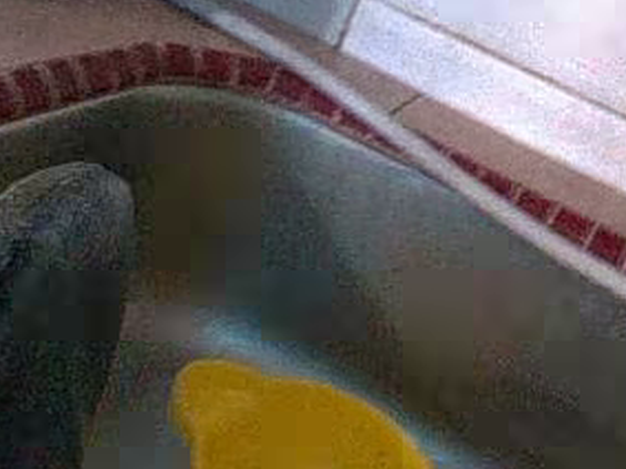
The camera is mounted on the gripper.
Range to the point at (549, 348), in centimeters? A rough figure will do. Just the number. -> 40
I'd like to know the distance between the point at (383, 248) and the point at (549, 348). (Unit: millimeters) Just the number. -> 86
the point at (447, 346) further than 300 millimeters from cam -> yes
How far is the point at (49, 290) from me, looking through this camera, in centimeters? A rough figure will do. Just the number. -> 8
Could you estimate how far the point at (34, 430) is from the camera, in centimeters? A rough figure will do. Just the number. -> 7
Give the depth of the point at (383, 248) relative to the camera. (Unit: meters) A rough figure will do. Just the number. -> 0.41
